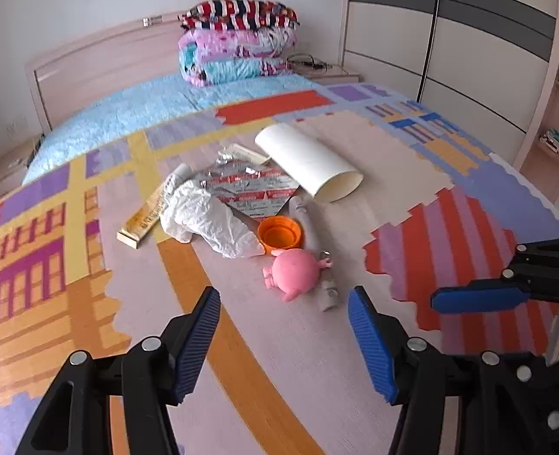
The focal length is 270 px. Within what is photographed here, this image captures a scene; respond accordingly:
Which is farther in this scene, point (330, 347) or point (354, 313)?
point (330, 347)

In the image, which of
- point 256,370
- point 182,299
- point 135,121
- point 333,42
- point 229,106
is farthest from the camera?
point 333,42

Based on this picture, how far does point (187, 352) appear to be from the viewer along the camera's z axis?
7.5 cm

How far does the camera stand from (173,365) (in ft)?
0.222

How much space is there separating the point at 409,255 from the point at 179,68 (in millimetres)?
1875

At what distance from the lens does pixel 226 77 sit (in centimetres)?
127.3

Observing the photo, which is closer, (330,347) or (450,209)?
(330,347)

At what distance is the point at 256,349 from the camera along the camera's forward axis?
0.471 feet

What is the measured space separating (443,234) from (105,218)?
30.8 cm

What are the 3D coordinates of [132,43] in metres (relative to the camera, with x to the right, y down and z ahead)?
(-0.933, -1.148, 1.176)

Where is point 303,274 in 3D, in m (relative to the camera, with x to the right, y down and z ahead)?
(0.015, 0.028, 0.159)

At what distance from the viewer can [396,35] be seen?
144.9 cm

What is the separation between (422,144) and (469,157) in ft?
0.271

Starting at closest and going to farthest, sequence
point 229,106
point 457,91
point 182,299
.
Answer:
1. point 182,299
2. point 229,106
3. point 457,91

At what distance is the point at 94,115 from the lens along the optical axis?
3.729 feet

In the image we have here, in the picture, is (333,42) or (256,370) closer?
(256,370)

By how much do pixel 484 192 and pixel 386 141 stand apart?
0.145 m

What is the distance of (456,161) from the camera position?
0.295 metres

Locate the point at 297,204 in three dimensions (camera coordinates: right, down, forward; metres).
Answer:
(0.015, -0.019, 0.216)

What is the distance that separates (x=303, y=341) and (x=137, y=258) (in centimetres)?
13.4

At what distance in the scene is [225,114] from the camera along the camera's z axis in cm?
33.9

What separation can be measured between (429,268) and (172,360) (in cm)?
18.9

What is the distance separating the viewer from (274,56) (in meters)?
1.350
